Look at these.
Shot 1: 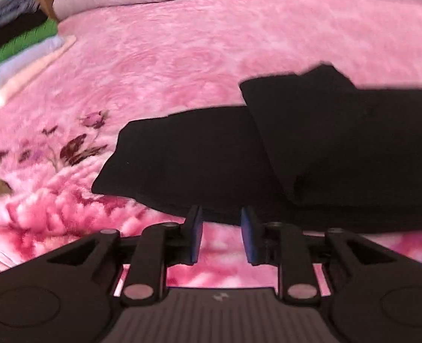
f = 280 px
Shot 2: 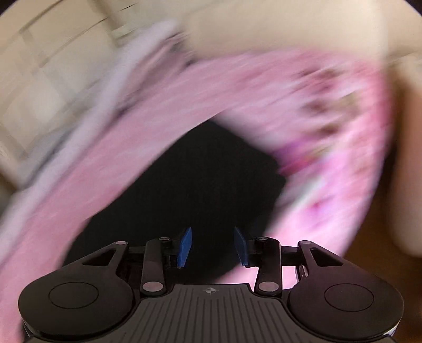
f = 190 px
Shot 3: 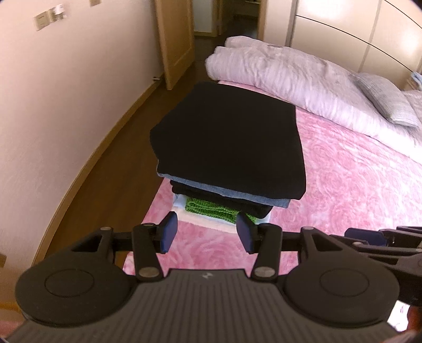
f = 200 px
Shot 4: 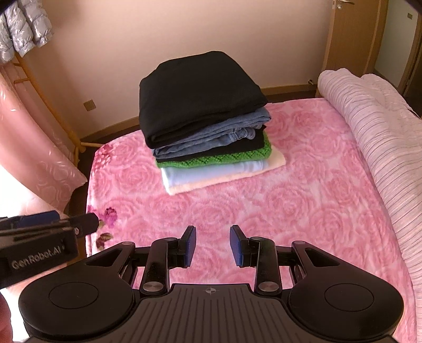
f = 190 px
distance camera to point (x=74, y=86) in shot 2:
1.586 meters
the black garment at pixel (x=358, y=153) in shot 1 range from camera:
0.224 meters
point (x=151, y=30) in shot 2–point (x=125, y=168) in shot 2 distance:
0.720 meters
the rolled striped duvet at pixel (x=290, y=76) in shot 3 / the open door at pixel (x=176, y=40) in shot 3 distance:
1.334 meters
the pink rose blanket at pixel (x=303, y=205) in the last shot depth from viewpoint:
0.475 meters
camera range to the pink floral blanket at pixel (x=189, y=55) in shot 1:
0.471 meters
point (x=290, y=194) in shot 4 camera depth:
0.495 meters
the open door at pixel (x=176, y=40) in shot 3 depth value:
1.546 meters
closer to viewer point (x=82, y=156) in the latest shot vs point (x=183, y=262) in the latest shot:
Point (x=183, y=262) in the latest shot
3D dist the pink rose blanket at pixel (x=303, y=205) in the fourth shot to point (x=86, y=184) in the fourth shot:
1.377 meters
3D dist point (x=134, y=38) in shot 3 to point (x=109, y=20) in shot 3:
0.327 meters
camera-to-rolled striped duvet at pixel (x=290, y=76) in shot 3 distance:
0.724 meters
